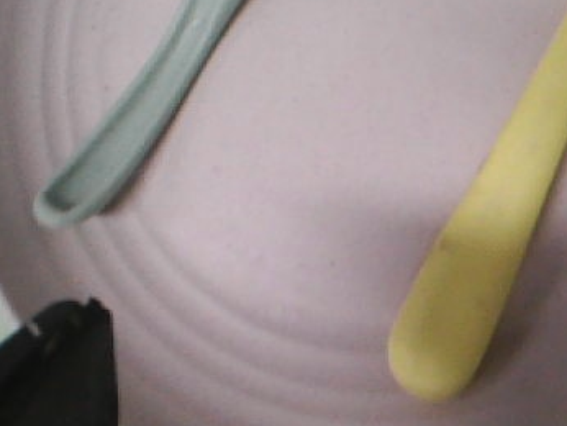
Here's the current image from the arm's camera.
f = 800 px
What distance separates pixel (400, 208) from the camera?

21.1 cm

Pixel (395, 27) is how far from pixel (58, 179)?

10.0 cm

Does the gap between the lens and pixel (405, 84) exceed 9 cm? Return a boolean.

True

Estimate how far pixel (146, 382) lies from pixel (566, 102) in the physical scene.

12.4 cm

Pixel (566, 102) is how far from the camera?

19.0 cm

